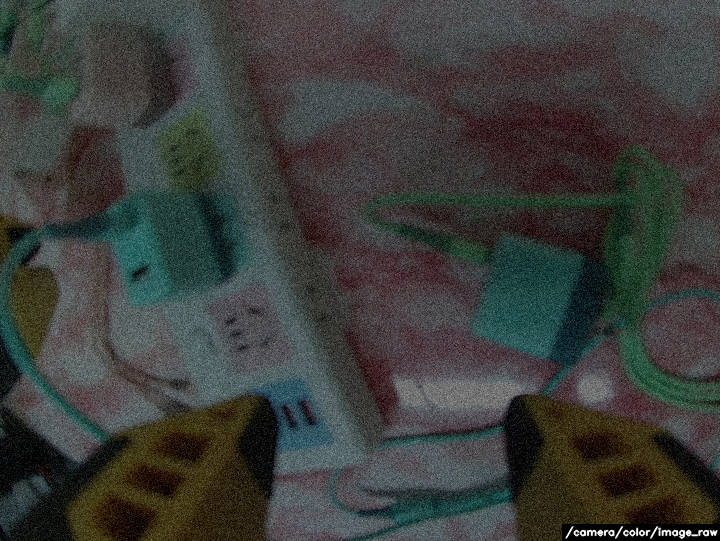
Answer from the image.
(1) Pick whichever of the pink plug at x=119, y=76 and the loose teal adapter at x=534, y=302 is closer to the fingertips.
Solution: the loose teal adapter
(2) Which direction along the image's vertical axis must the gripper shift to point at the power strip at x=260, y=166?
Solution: up
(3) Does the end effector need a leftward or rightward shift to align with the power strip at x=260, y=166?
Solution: left
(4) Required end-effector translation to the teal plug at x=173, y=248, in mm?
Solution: 81 mm to the left, 7 mm up, 63 mm forward
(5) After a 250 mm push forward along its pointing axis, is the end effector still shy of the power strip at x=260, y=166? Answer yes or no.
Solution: no
